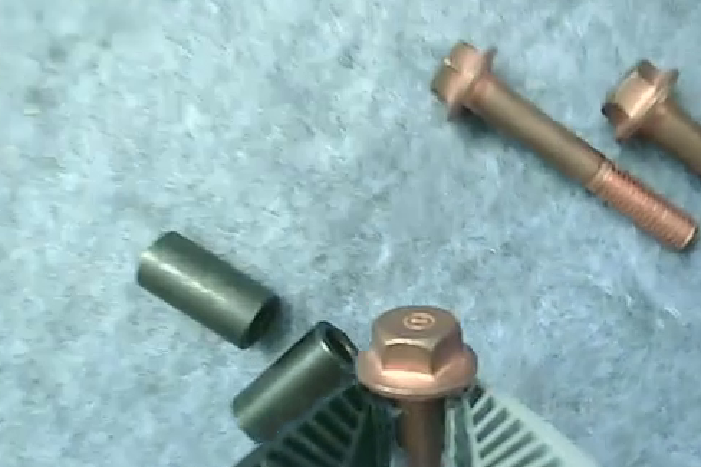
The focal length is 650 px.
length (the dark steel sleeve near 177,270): 38 mm
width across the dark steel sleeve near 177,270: 17 mm
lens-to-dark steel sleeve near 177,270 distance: 172 mm
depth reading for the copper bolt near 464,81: 152 mm
